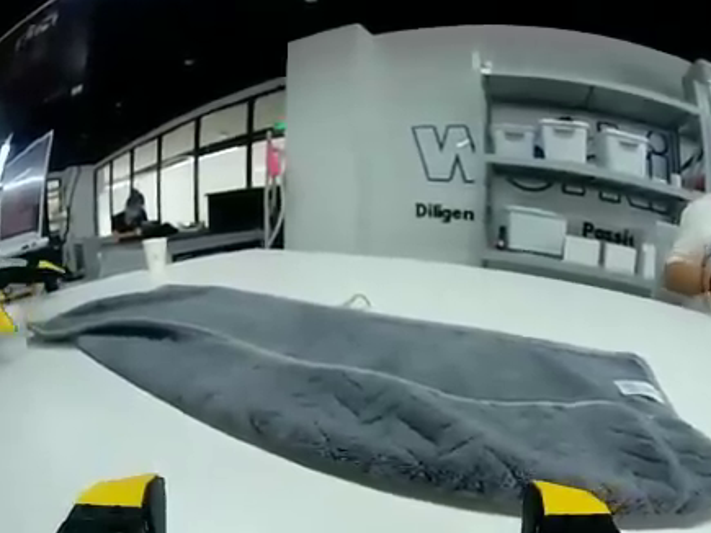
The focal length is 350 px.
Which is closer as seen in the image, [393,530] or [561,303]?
[393,530]

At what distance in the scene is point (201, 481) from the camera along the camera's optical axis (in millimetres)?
139

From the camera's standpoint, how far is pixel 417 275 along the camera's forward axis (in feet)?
2.423

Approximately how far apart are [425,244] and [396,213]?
0.340m

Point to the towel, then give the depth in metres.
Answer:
(396,385), 0.214 metres

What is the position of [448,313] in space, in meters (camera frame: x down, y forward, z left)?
(0.061, 0.458, -0.127)

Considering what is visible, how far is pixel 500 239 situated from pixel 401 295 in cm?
184.2

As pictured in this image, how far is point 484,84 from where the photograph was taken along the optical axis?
1898 mm

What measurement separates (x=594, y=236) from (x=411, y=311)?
7.736 ft

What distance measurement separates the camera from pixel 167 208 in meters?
4.818

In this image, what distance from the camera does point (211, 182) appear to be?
169.89 inches

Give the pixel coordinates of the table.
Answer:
[36,443]

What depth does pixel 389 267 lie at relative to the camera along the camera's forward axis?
82.9 centimetres

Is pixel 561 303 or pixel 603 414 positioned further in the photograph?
pixel 561 303

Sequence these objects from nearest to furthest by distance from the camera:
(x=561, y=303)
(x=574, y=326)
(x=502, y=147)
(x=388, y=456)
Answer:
(x=388, y=456), (x=574, y=326), (x=561, y=303), (x=502, y=147)

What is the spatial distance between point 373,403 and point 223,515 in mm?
115

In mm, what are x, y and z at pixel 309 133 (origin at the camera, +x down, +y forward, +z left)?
(-1167, 2834, 374)

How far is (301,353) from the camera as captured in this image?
29.1cm

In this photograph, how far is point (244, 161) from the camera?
4.016m
